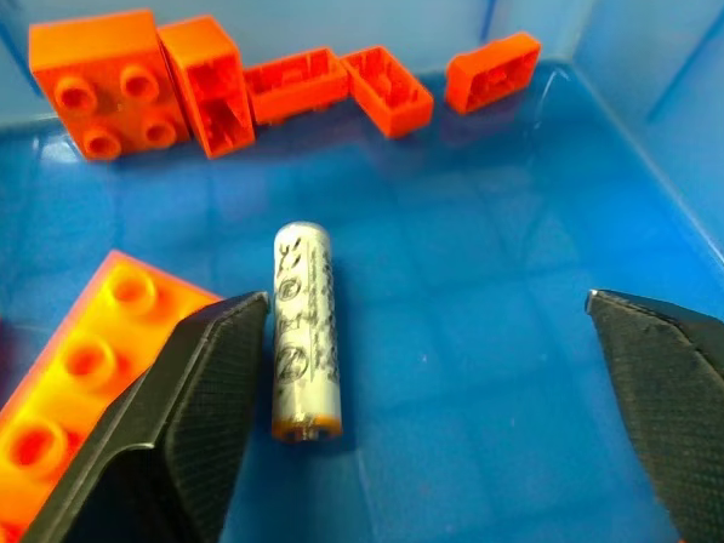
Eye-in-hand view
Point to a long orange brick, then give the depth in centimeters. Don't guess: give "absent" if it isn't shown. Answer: 56,422, 8.2 cm
